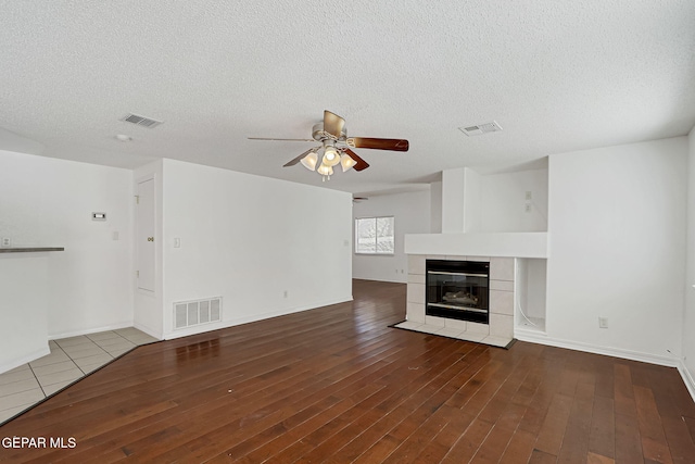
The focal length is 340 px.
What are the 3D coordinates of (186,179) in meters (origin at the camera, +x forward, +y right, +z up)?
(4.55, -2.16, 0.70)

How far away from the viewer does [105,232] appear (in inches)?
186

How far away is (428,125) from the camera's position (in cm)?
315

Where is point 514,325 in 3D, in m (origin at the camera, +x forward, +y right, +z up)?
(4.39, 2.15, -1.21)

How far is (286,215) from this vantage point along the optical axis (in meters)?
5.90

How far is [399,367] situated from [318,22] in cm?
302

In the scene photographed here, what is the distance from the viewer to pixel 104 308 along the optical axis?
4.70 metres

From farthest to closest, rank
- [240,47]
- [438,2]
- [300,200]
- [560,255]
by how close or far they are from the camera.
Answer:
[300,200] > [560,255] > [240,47] > [438,2]

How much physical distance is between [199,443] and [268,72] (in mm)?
2372

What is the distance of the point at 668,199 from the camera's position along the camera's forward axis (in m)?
3.53

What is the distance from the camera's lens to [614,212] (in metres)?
3.81

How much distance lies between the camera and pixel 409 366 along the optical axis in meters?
3.43

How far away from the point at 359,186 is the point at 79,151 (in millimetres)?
4197

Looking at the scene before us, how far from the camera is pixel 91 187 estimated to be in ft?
15.1

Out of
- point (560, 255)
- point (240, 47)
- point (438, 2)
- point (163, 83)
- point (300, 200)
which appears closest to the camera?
point (438, 2)

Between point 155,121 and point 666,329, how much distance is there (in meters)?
5.42

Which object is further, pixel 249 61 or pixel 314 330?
pixel 314 330

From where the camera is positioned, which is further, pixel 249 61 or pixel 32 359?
pixel 32 359

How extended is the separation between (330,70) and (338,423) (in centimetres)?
236

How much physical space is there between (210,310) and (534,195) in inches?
194

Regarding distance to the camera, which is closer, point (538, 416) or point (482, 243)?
point (538, 416)

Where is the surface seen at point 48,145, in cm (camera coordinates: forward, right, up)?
(369, -324, 94)

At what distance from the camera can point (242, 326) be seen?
502 centimetres
